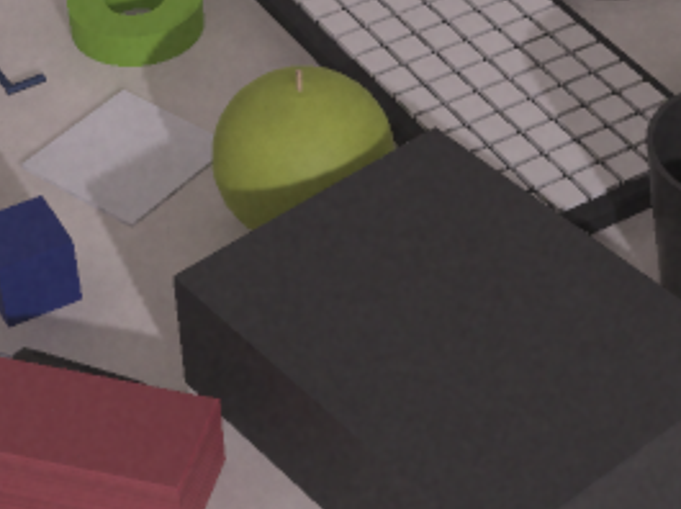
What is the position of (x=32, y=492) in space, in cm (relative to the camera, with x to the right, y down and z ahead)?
(-12.2, 9.4, 77.7)

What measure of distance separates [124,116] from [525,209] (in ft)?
0.807

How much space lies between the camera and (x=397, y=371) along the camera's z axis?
75.7cm

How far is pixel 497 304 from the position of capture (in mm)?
782

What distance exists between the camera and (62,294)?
0.876 metres

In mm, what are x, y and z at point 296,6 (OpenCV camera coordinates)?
(-23, -131, 1022)

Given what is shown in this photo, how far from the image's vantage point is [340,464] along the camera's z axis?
2.481 ft

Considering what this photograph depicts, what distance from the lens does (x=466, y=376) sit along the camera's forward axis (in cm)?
75.4

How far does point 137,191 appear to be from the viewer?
36.75 inches

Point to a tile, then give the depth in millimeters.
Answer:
(124, 158), 952 millimeters

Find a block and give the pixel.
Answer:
(42,443)

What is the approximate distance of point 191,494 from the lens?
0.769 meters

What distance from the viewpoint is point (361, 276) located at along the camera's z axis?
0.796 m
